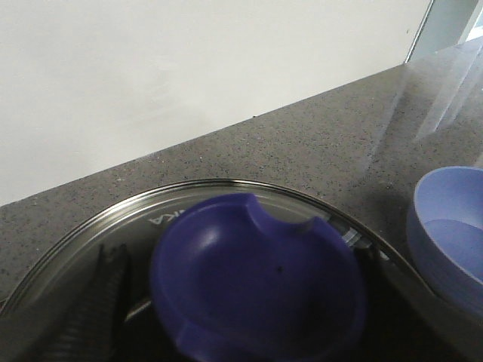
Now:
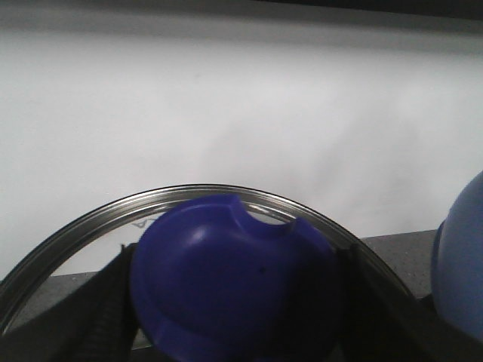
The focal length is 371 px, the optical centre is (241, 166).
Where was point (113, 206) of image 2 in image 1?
moved
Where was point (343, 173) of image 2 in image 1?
[71, 75]
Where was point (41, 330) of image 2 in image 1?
on the gripper
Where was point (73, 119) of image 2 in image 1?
out of view
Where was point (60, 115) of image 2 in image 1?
out of view
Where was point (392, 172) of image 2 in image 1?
[146, 63]
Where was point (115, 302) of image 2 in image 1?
on the gripper
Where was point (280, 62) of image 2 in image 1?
out of view
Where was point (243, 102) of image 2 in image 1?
out of view
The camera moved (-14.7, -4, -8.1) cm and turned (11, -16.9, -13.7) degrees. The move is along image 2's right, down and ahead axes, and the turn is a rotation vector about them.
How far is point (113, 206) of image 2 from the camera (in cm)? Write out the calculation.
Match in image 1: it moved, so can't triangulate
Estimated depth ≈ 17.6 cm
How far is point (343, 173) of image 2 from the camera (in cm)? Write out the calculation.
Match in image 1: (71, 75)
Lens distortion: small
With the camera's turn undone = (71, 75) rotated by (-11, 16.9, 13.7) degrees = (208, 131)
Shift in x = 208 - 343 = -135 px
Pixels from centre = 208 - 241 = -33 px
Depth = (focal length × move right - pixels from centre × move ahead) / shift = (371 × (-14.7) - (-33) × (-8.1)) / (-135) = (-5453.7 - 267.3) / (-135) = -5721 / (-135) = 42.4 cm
